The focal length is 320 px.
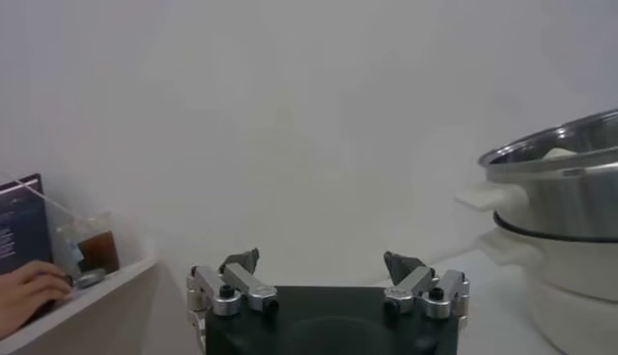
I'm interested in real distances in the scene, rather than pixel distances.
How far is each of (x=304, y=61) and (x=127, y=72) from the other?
1.266ft

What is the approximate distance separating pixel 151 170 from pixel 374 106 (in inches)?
19.85

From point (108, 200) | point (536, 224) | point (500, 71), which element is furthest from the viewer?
point (108, 200)

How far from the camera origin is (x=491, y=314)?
454mm

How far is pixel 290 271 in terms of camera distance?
701mm

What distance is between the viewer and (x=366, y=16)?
0.646 m

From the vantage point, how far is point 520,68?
2.091ft

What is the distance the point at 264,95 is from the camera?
0.671 meters

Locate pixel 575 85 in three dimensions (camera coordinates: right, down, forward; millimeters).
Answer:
(535, -188, 634)

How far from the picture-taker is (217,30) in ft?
2.183

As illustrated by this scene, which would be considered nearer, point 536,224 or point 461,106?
point 536,224

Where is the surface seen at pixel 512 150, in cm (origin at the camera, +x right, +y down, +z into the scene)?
(27.0, -3.7, 42.2)

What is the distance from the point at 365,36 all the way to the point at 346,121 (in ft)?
0.579

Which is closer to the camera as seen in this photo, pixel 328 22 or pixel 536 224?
pixel 536 224

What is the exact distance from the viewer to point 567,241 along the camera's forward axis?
0.900 ft

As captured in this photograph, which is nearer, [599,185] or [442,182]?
[599,185]

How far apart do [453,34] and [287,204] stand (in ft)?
1.604

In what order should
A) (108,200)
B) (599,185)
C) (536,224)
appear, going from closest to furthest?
1. (599,185)
2. (536,224)
3. (108,200)

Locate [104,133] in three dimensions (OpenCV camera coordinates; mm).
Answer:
(-457, -101, 700)

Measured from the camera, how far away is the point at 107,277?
62.3 centimetres

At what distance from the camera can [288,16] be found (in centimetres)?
65.5

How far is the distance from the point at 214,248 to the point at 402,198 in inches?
16.71

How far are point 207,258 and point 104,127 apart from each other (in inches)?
14.46
